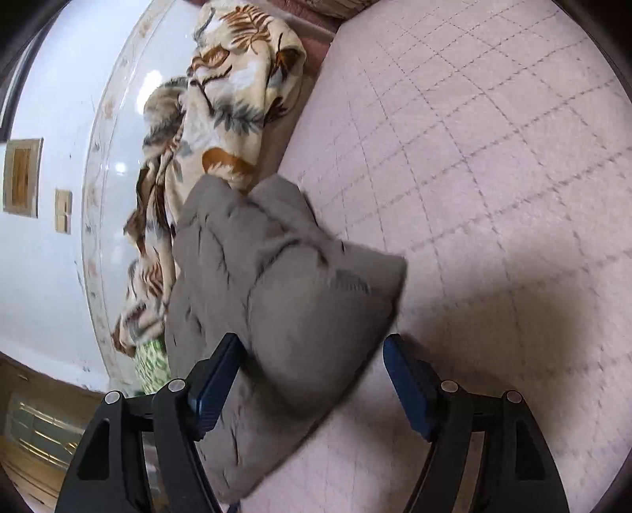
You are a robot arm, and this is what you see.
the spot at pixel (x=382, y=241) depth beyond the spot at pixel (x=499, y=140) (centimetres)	7.0
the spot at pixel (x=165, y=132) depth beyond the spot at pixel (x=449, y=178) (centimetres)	35.0
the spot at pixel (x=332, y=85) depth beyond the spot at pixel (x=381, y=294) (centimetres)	14.2
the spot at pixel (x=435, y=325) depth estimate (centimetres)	10.3
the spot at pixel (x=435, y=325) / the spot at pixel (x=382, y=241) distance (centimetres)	6.3
